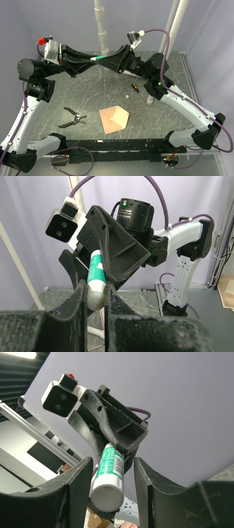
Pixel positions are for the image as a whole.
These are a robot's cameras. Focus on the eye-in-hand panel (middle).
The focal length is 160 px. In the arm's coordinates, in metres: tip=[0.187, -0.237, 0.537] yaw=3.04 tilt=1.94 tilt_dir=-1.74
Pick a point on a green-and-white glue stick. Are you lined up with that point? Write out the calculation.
Green-and-white glue stick: pixel (96, 275)
Where the gripper would land if it went straight down: (98, 283)
Offset right in the picture ≈ -0.001 m
Offset up in the picture ≈ -0.001 m
Picture right, in the arm's axes = (cos(yaw), sin(yaw)) = (cos(3.04), sin(3.04)) = (-0.995, 0.101)
Picture up, in the arm's axes = (-sin(yaw), cos(yaw)) = (-0.101, -0.995)
Move = offset right * picture right + offset up * picture up = -0.001 * (-0.995, 0.101) + (-0.001) * (-0.101, -0.995) = (0.001, 0.001) m
Goal = tip + move = (0.187, -0.237) + (0.001, 0.001) = (0.188, -0.236) m
Distance to move = sqrt(0.001^2 + 0.001^2) = 0.001 m
Lined up (within 0.02 m)? 0.001 < 0.02, so yes
